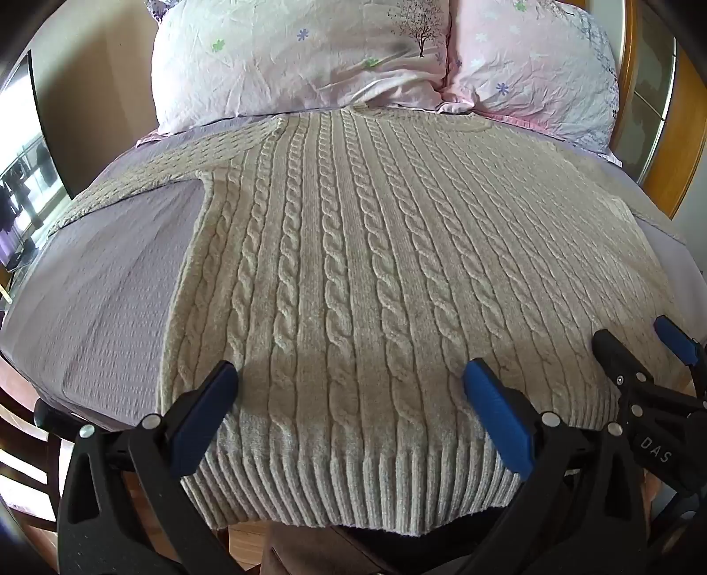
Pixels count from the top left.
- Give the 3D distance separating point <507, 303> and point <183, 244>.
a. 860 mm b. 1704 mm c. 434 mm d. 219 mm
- d
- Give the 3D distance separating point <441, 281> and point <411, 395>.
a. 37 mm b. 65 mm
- b
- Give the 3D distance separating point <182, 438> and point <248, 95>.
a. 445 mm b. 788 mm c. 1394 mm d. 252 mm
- a
